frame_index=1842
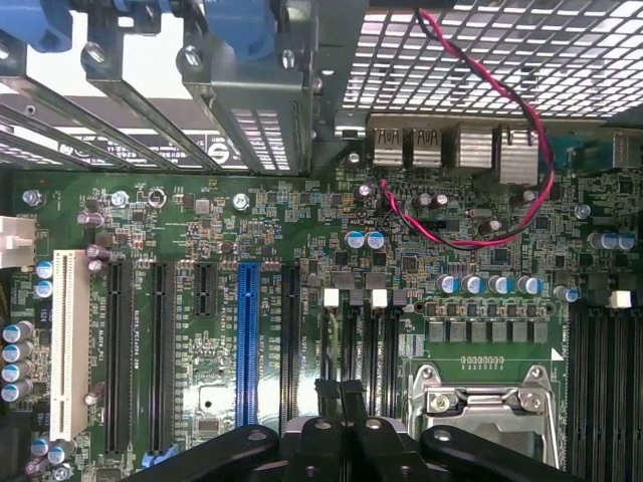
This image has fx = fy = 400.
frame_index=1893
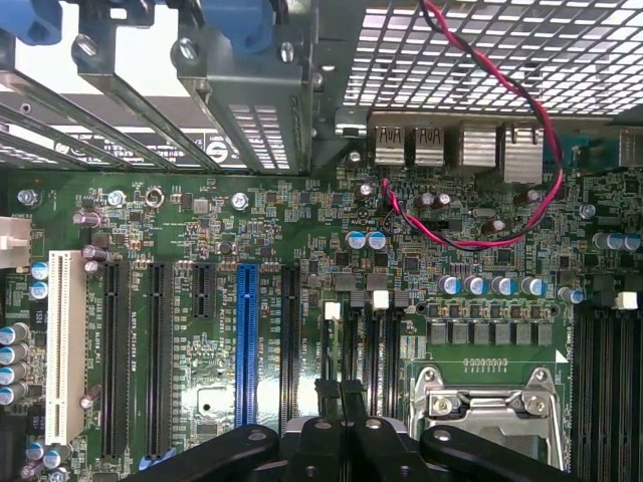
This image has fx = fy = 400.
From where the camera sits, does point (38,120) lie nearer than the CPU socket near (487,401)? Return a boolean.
True
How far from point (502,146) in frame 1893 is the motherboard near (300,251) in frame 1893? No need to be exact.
Approx. 4 in
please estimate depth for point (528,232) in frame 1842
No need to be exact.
Approx. 8 in
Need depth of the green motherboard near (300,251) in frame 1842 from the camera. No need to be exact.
Approx. 8 in
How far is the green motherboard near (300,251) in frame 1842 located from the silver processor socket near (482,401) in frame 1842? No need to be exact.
Approx. 5 in
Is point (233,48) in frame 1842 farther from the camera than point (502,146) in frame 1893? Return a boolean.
False
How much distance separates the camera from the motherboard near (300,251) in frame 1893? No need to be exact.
Approx. 8 in
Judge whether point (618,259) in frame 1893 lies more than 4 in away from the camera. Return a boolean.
True
